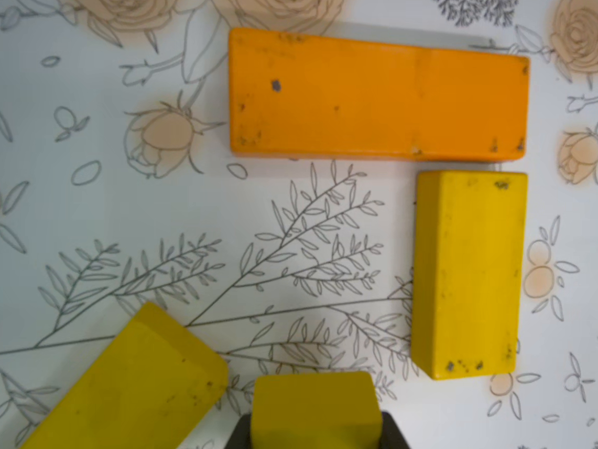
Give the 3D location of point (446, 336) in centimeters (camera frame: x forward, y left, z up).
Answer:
(10.5, -4.4, -3.2)

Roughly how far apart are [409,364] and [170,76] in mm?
112

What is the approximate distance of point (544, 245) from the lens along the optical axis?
12.5 cm

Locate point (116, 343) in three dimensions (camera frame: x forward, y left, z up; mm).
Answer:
(90, 46, -28)

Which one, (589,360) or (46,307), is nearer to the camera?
(46,307)

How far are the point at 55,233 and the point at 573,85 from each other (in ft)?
0.557

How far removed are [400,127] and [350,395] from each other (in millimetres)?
69

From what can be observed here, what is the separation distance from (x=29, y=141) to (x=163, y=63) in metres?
0.039

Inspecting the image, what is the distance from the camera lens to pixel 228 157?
103 mm

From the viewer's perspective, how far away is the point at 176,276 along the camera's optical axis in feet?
0.338

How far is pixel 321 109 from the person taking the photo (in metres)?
0.094

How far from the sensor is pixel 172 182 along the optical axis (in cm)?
10.1

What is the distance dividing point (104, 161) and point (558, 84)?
0.147 meters

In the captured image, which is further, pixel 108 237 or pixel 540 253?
pixel 540 253

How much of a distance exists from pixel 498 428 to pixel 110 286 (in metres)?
0.140

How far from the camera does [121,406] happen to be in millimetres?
90

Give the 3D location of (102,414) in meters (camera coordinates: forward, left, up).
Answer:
(0.090, 0.049, -0.045)

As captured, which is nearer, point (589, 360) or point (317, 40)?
point (317, 40)

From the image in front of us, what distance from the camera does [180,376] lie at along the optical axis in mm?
91

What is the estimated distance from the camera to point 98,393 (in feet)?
0.294

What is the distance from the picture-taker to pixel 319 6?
10.5 centimetres
